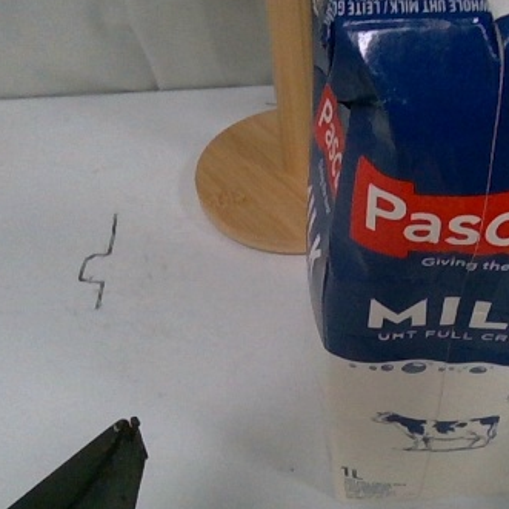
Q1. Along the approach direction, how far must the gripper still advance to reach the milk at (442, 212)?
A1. about 0.023 metres

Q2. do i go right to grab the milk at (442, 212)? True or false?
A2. true

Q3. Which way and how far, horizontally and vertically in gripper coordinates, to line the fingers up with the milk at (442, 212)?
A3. right 0.011 metres, then up 0.028 metres

